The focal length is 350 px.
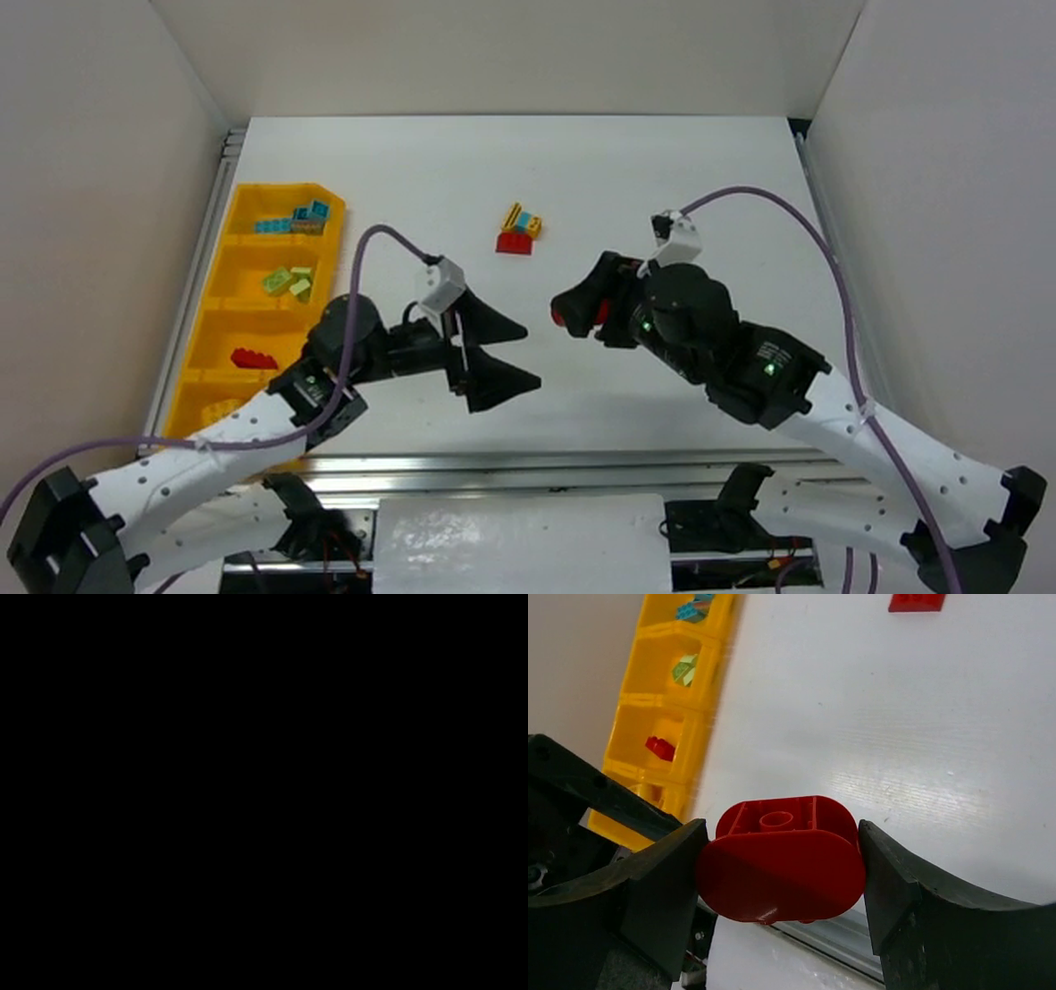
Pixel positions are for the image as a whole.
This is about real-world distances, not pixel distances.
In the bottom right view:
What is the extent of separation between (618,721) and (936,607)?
540 millimetres

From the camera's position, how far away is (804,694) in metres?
0.483

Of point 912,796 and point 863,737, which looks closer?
point 912,796

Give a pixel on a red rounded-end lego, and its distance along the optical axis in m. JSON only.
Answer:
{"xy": [778, 872], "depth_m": 0.123}

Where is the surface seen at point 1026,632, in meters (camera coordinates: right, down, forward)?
(0.230, -0.157, 0.334)

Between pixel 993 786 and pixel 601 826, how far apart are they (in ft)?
1.985

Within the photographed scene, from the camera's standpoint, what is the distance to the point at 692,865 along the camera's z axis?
0.127 meters

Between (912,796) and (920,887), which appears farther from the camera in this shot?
(912,796)

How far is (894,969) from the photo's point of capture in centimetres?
9.4

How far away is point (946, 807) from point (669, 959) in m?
0.320

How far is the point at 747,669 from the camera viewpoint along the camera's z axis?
557mm

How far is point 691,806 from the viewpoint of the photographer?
59.1cm

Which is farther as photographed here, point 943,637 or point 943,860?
point 943,637

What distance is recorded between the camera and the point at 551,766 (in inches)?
7.50

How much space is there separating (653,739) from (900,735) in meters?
0.437

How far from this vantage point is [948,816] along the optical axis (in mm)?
355

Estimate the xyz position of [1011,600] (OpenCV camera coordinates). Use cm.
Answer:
(22.3, -19.4, 34.5)

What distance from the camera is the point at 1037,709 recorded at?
0.321 meters
